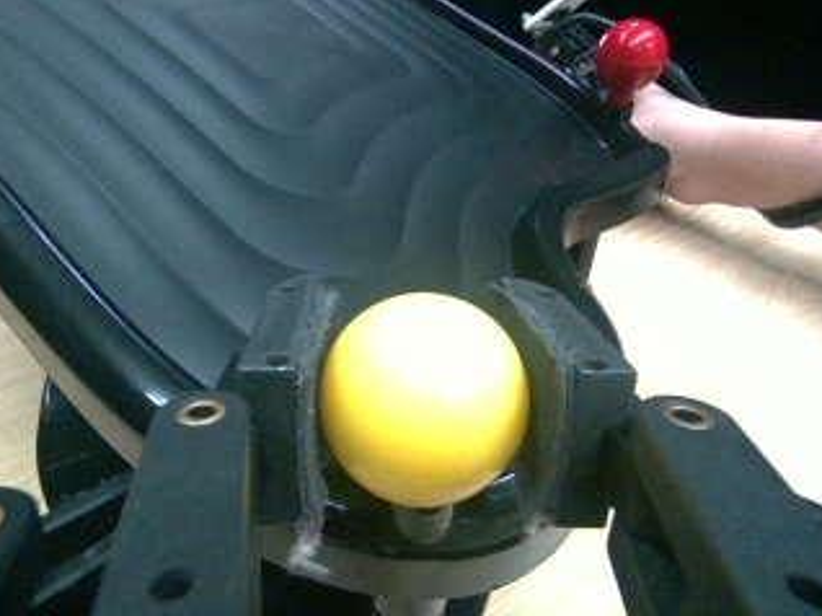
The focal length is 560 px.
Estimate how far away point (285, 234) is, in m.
0.162
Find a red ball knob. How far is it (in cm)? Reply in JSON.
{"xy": [632, 53], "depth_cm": 28.5}
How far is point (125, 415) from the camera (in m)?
0.095
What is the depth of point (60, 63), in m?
0.168
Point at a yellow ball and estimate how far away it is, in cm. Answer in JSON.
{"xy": [425, 389], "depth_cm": 8.0}
